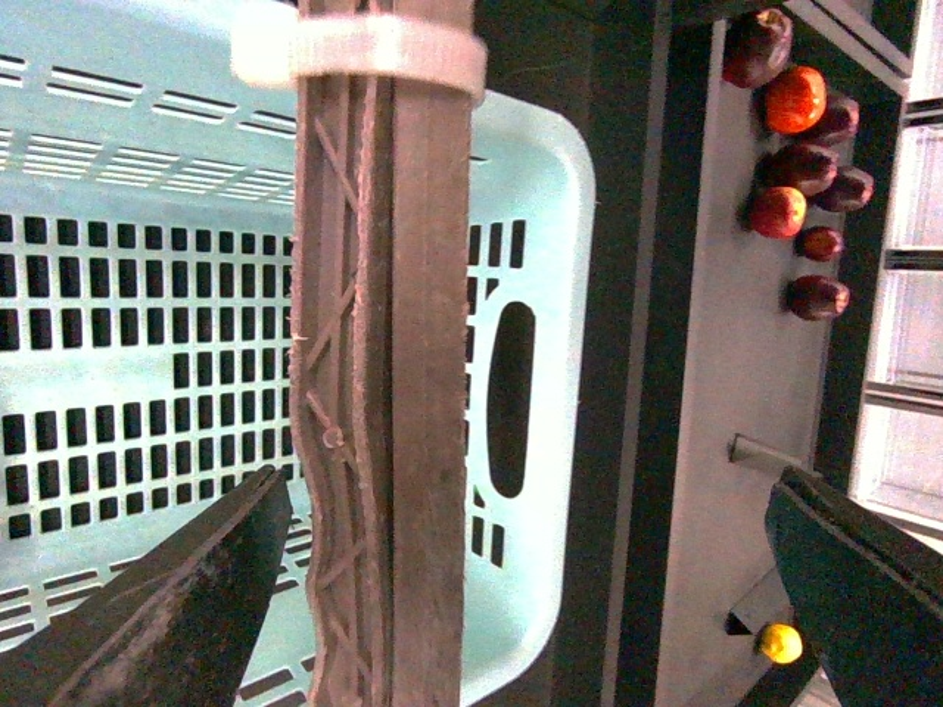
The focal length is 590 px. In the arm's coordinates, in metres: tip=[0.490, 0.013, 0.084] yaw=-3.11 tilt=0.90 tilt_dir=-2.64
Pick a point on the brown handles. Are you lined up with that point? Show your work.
Brown handles: pixel (385, 383)
Going straight down, the gripper lands at: (41, 327)
Gap right in the picture ≈ -0.019 m (as if seen from straight overhead; perspective puts the point's pixel right of the landing spot)
Gap up in the picture ≈ 0.018 m (as if seen from straight overhead; perspective puts the point's pixel below the landing spot)
Picture right, in the arm's axes = (cos(yaw), sin(yaw)) = (cos(-3.11), sin(-3.11)) = (-1.000, -0.032)
Picture up, in the arm's axes = (-sin(yaw), cos(yaw)) = (0.032, -1.000)
Move = gap right × picture right + gap up × picture up = -0.019 × (-1.000, -0.032) + 0.018 × (0.032, -1.000) = (0.020, -0.017) m
Goal = tip + move = (0.490, 0.013) + (0.020, -0.017) = (0.510, -0.004) m
Length of the move = √(0.020² + (-0.017)²) = 0.026 m
Lined up (within 0.02 m)? 0.026 ≥ 0.02, so no
